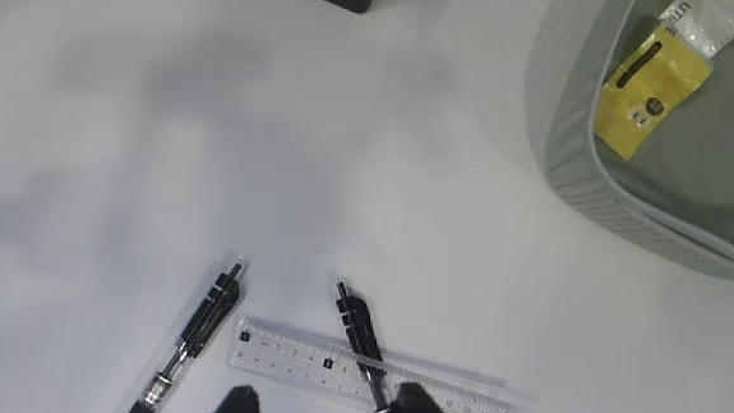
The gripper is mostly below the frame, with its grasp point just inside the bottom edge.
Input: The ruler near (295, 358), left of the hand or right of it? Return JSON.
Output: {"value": "left"}
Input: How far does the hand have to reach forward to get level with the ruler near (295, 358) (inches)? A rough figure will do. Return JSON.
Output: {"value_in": 8}
